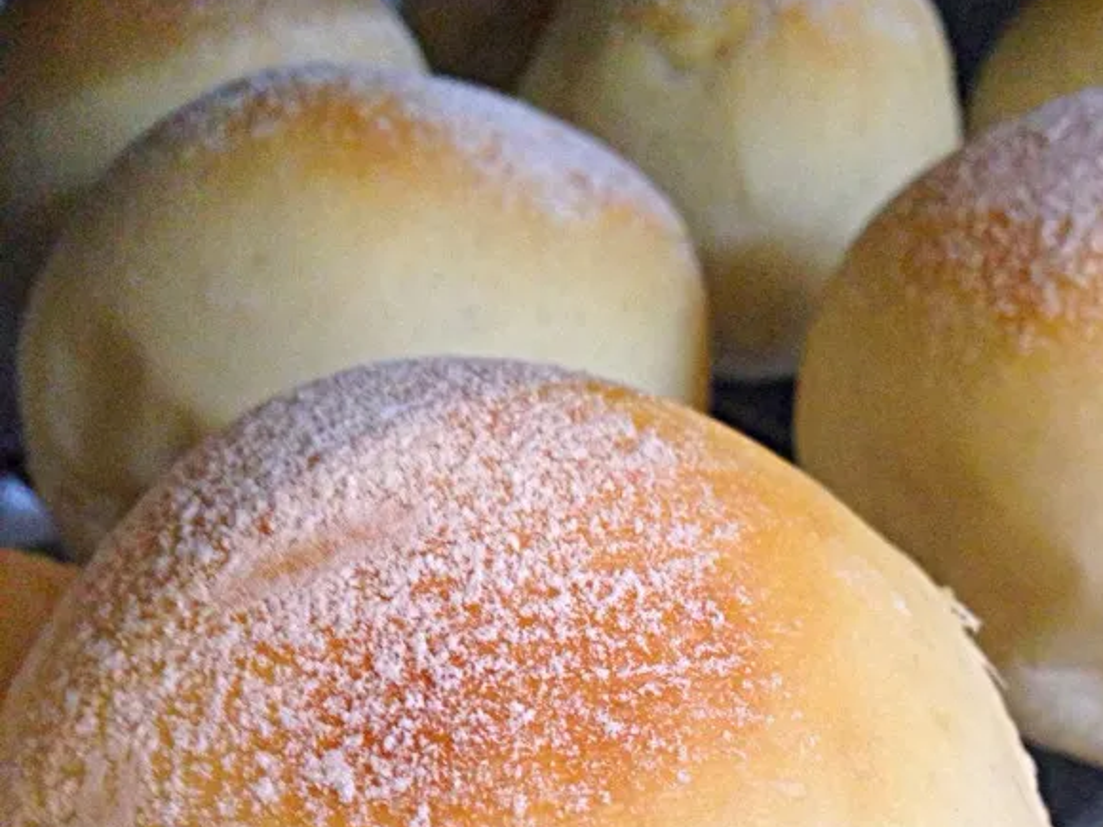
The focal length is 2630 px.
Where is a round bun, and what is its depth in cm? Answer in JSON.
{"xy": [333, 267], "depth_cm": 31.9}
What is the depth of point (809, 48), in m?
0.380
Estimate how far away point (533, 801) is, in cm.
24.1
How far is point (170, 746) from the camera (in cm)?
24.6
